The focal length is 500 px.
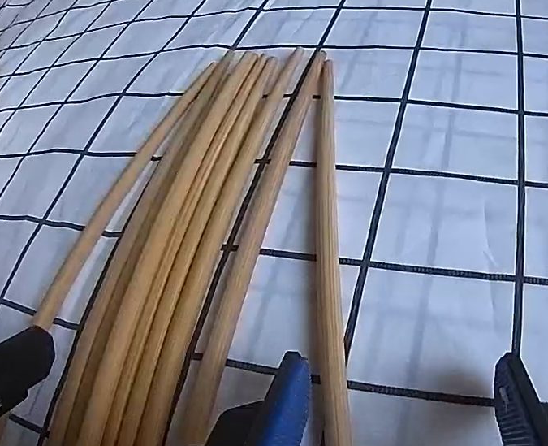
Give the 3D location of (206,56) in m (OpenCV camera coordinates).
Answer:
(-0.038, -0.085, 0.248)

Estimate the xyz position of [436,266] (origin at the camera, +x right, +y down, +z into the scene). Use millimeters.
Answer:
(49, 13, 144)

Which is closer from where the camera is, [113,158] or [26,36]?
[113,158]

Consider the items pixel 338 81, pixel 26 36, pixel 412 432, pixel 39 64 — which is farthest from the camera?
pixel 26 36

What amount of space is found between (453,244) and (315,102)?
0.291 feet

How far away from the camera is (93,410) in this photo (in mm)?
136

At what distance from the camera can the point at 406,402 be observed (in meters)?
0.122

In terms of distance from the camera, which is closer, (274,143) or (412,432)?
(412,432)

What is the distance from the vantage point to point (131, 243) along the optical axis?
0.580 ft

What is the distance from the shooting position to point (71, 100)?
0.864 feet

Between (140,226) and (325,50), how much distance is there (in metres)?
0.120

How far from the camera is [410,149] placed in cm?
17.6

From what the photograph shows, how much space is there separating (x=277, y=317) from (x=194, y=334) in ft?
0.089

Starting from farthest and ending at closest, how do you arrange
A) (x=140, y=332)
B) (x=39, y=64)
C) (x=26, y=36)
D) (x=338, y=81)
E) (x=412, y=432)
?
(x=26, y=36) > (x=39, y=64) > (x=338, y=81) > (x=140, y=332) > (x=412, y=432)

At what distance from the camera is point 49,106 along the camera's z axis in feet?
0.880

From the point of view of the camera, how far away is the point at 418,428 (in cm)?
11.7

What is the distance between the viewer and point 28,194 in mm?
221

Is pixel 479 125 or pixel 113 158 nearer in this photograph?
pixel 479 125

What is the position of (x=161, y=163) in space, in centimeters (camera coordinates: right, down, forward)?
(-4.7, -2.4, 20.0)

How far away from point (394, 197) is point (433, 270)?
32 millimetres

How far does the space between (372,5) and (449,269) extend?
0.169m

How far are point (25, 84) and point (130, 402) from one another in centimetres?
25.3

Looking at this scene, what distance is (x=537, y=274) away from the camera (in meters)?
0.132
